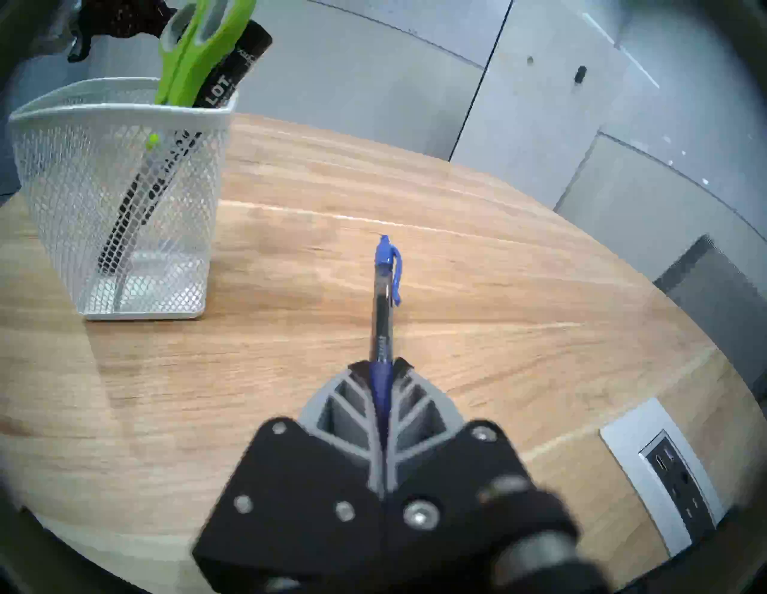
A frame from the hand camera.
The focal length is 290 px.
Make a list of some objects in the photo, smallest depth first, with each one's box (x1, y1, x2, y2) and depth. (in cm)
- green scissors: [155, 0, 256, 107]; 11.9 cm
- black marker: [98, 20, 272, 275]; 13.4 cm

